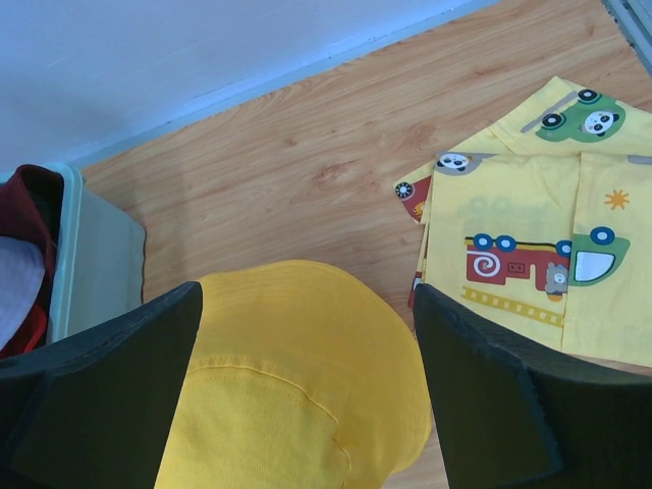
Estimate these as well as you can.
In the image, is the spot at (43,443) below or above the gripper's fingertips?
The spot at (43,443) appears below the gripper's fingertips in the image.

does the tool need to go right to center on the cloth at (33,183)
nope

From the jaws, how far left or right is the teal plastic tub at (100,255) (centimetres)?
Close to 23 centimetres to the left.

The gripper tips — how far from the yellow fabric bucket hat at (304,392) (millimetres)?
It measures 82 millimetres.

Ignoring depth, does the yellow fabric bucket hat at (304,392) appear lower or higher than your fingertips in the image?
In the image, the yellow fabric bucket hat at (304,392) appears lower than the fingertips.

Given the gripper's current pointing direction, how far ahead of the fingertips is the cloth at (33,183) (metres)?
About 0.20 metres along the axis.

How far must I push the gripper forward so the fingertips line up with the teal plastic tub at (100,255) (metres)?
Around 0.18 metres to go.

